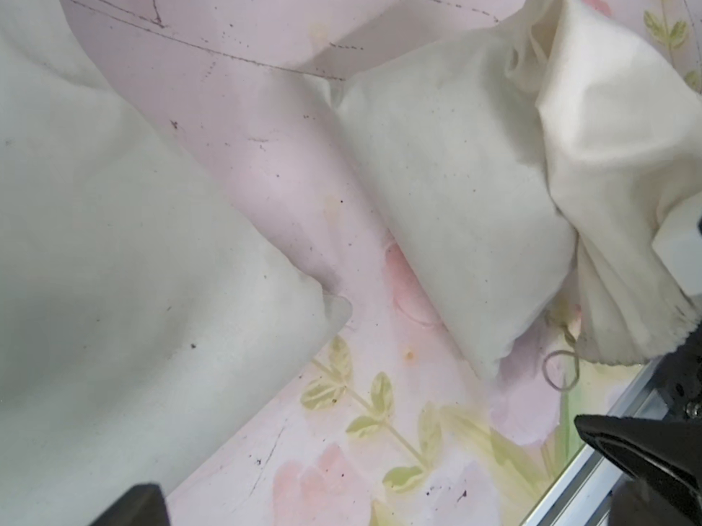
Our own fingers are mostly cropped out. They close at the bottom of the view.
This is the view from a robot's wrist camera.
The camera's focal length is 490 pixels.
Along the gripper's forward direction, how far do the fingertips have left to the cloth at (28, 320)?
0.053 meters forward.
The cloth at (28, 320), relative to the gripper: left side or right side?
Left for the cloth at (28, 320).
